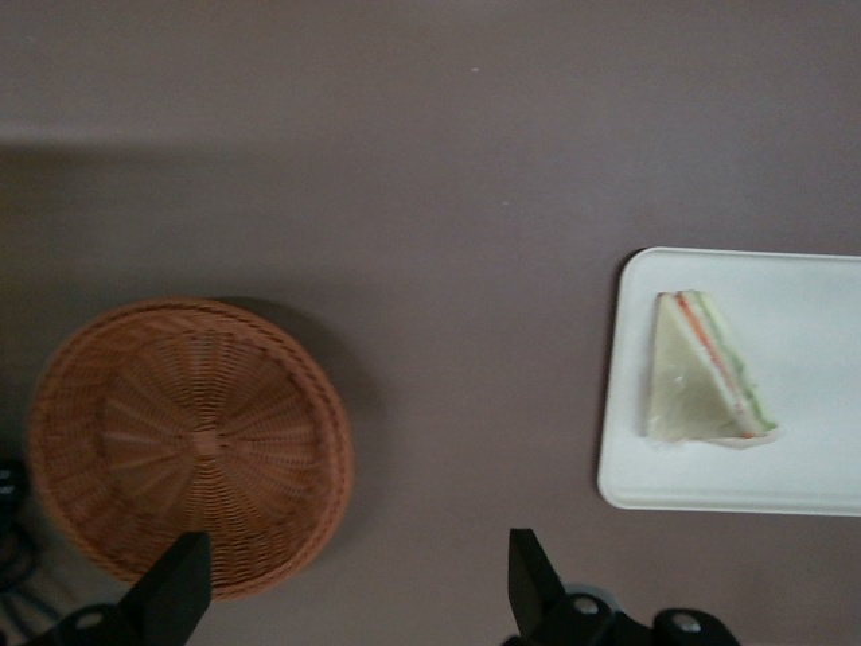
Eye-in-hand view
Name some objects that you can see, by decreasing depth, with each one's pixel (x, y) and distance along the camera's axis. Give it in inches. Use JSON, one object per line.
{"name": "white rectangular tray", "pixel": [795, 319], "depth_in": 19.9}
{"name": "brown wicker basket", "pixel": [156, 421], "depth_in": 19.9}
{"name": "wrapped sandwich", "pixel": [702, 388], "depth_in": 18.0}

